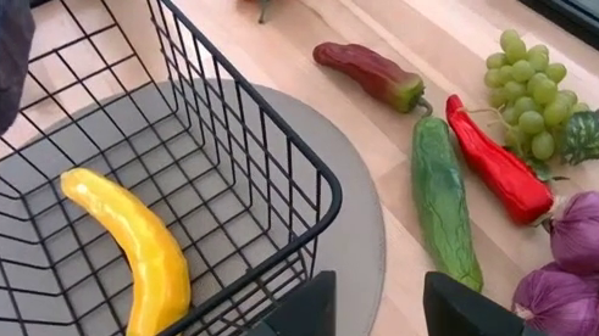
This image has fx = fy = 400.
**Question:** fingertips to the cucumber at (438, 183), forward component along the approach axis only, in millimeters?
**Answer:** 195 mm.

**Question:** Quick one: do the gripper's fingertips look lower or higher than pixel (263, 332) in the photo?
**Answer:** Higher.

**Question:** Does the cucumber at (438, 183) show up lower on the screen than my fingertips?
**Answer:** No.

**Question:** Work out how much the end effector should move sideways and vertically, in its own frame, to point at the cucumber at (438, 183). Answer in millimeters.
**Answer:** 56 mm right and 25 mm down.

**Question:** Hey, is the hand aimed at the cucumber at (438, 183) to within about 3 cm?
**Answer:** No.

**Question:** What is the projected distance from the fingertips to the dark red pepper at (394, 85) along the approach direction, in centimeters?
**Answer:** 27.9 cm.

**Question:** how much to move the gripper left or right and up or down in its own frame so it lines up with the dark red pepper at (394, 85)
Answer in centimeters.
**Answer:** 2.9 cm right and 4.3 cm up.

